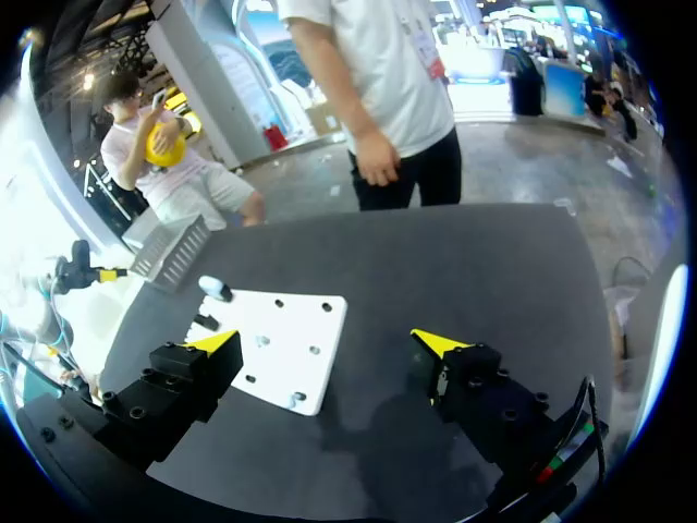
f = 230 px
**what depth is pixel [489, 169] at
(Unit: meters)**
1.386

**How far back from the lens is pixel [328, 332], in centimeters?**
27.6

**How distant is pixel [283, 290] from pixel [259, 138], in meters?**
3.301

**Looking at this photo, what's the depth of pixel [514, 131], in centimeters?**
161.2

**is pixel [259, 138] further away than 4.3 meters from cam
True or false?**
False.

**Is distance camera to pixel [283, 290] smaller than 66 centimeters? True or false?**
True.

